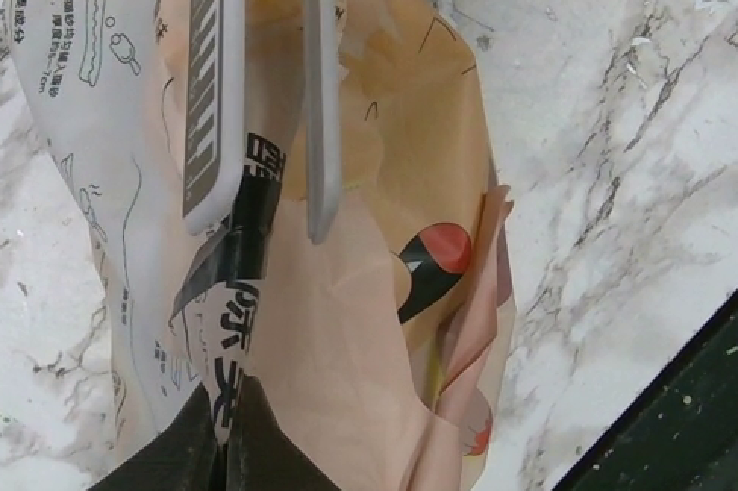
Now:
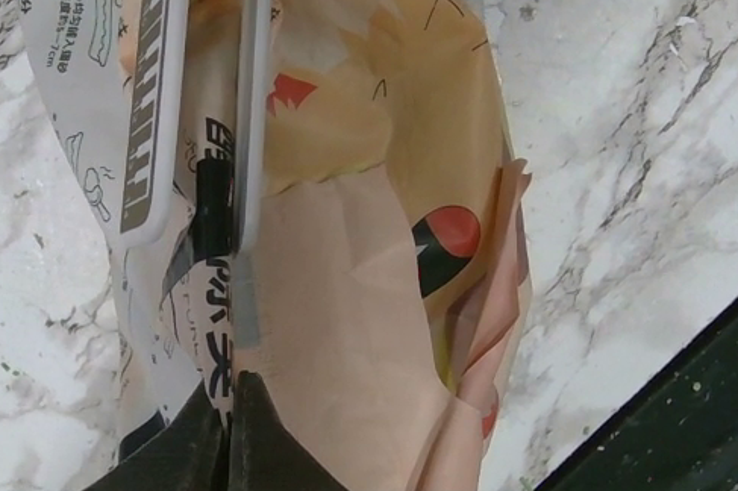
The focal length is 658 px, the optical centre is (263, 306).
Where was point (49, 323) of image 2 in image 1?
[36, 369]
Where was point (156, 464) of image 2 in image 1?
on the gripper
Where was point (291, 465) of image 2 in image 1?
on the gripper
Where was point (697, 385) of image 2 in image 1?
[688, 398]
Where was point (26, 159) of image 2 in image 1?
[6, 211]
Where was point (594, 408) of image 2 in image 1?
[585, 427]
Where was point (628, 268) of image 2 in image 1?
[606, 285]
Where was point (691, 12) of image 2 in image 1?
[645, 33]
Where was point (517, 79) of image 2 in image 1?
hidden
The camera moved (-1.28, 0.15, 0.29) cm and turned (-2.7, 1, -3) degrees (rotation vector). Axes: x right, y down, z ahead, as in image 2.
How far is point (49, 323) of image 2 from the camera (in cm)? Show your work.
Match in image 1: (36, 369)
Lens distortion: small
With the camera's turn undone = (36, 369) rotated by (2.7, -1, 3) degrees = (22, 326)
Disparity in x = 22 - 49 = -27 px
Pixels from centre = 22 - 263 = -241 px
Depth = (focal length * move right - pixels from centre * move ahead) / disparity = (658 * (-1.28) - (-241) * 0.29) / (-27) = (-842.24 - (-69.89)) / (-27) = -772.35 / (-27) = 28.6 cm
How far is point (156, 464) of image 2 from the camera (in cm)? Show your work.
Match in image 1: it moves with the camera, so can't triangulate
Estimated depth ~ 9.2 cm
